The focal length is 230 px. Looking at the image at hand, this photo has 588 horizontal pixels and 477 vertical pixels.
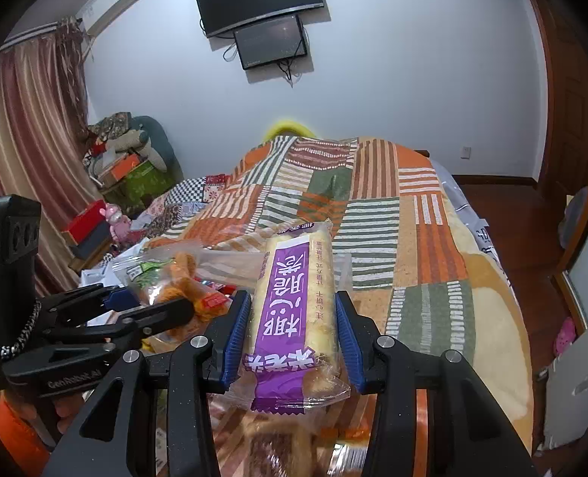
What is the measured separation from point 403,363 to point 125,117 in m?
2.13

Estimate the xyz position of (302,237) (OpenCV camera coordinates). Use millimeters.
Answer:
(6, -1, 146)

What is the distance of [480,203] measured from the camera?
1210 mm

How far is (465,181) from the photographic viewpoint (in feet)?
4.55

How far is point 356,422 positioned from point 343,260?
156 millimetres

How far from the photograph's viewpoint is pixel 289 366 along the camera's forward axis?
8.1 centimetres

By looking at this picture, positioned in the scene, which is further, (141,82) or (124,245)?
(141,82)

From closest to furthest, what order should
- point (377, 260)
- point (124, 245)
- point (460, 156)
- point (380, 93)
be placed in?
point (377, 260)
point (124, 245)
point (380, 93)
point (460, 156)

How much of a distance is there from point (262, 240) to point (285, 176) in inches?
8.48

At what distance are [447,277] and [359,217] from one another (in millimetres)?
264

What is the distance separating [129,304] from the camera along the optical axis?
0.15 metres

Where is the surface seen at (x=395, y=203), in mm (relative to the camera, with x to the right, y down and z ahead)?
(222, -77, 474)

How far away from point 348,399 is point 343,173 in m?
0.52

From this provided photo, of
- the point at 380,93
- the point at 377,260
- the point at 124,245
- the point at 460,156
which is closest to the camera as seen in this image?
the point at 377,260

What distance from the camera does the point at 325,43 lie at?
3.267 feet

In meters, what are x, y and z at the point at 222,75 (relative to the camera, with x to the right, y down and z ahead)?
(-0.456, -1.053, 1.181)

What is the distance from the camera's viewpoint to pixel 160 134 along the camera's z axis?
1.40 m

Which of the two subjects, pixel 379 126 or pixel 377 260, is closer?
pixel 377 260

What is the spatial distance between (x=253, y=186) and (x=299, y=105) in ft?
3.33

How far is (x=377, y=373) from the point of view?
0.210 feet

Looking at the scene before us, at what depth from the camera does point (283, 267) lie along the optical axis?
0.13 metres

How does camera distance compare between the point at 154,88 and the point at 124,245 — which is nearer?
the point at 124,245

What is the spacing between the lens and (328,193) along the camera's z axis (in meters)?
0.56
